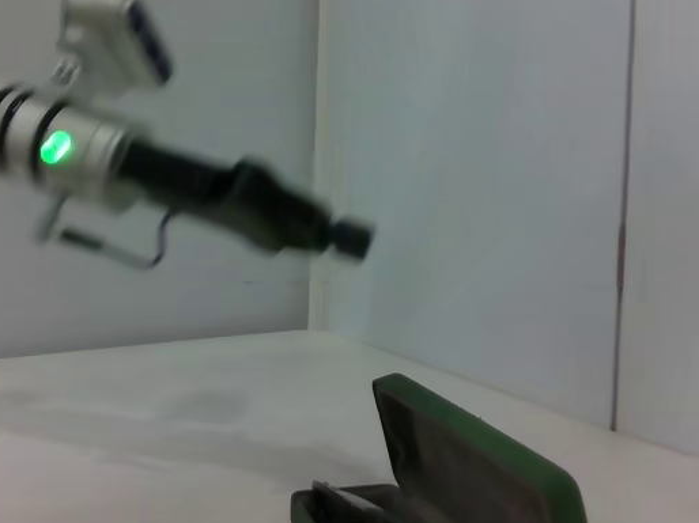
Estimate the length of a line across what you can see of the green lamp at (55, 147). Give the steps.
Actual span ≈ 2.0 cm
Edge pixels: (42, 160), (68, 135)
Apparent span = √((68 − 42)² + (160 − 135)²) = 36 px
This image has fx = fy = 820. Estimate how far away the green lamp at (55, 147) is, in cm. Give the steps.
Depth = focal length × actual span / apparent span = 820 × 2.0 / 36 = 45.6 cm
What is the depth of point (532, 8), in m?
0.655
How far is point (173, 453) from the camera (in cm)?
56.3
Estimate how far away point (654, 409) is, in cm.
57.5
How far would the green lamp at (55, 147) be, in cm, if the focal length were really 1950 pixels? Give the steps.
Depth = focal length × actual span / apparent span = 1950 × 2.0 / 36 = 108.3 cm
